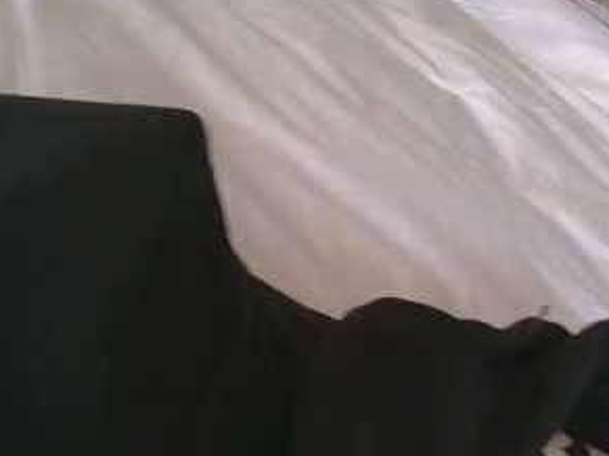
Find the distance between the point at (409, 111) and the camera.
~0.600 meters
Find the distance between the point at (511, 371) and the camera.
~0.316 meters
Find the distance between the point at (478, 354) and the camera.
~0.309 meters
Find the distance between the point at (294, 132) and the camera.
~0.460 meters
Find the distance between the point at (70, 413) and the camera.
~0.183 meters
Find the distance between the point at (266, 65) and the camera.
~0.524 meters
